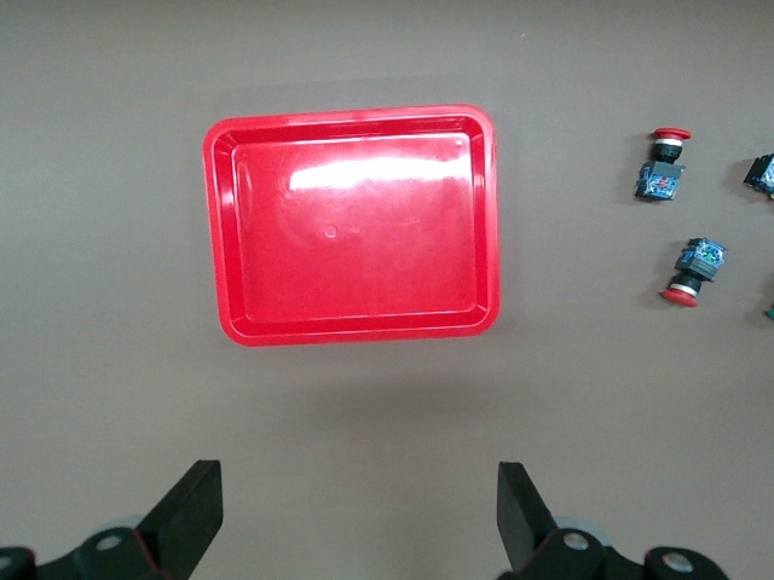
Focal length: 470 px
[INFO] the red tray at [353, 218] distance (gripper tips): 43.2 cm
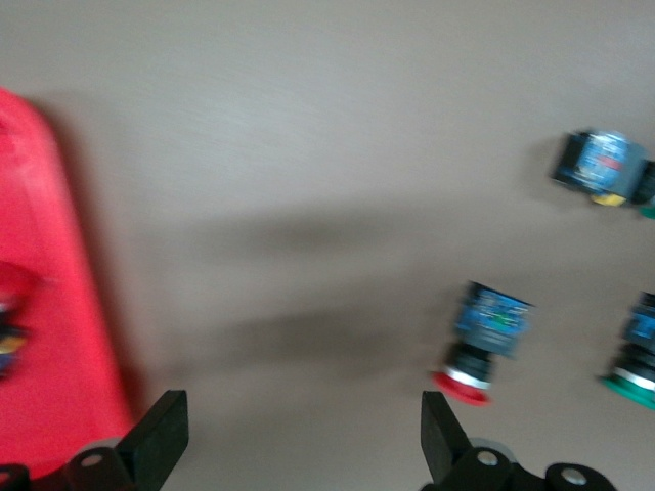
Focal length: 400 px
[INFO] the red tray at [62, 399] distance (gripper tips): 20.5 cm
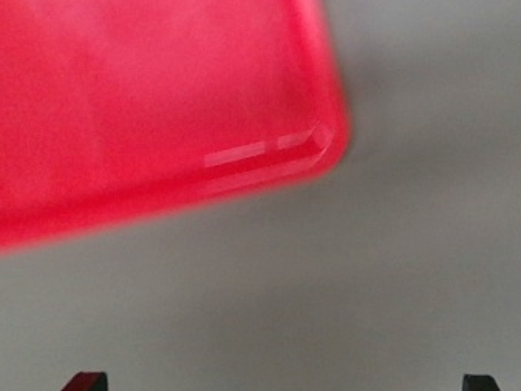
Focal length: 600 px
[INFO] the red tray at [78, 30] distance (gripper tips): 36.6 cm
